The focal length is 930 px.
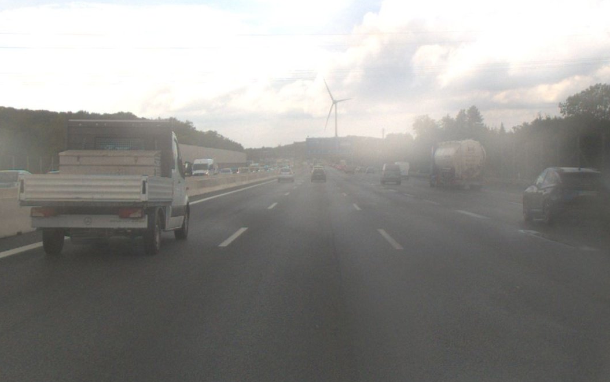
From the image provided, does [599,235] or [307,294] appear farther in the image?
[599,235]

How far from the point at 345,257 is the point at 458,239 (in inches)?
217

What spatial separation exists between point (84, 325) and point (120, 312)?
102cm

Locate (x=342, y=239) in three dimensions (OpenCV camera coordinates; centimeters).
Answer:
(87, 104, 2137)

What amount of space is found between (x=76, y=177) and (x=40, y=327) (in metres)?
6.80

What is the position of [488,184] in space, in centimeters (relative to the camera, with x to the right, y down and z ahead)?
(1405, -47, 7118)

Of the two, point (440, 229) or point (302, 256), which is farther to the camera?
point (440, 229)

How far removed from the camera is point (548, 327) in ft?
30.3

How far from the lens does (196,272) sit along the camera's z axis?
46.5 feet

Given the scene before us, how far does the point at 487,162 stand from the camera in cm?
7164

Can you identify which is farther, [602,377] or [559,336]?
[559,336]

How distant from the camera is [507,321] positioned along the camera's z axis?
31.3 feet

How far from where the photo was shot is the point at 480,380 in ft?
22.8

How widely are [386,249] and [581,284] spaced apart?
6079 millimetres

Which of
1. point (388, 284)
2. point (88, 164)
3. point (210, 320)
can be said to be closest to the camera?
point (210, 320)

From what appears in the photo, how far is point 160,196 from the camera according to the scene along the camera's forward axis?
53.2 feet

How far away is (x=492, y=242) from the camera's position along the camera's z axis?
20.4m

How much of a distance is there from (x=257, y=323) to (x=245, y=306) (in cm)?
129

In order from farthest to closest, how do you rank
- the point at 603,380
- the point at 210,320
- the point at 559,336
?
the point at 210,320, the point at 559,336, the point at 603,380

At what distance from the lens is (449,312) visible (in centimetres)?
1046

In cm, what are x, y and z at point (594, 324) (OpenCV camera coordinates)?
(295, 130, 947)

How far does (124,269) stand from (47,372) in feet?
23.9

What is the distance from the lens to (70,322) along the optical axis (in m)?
9.75
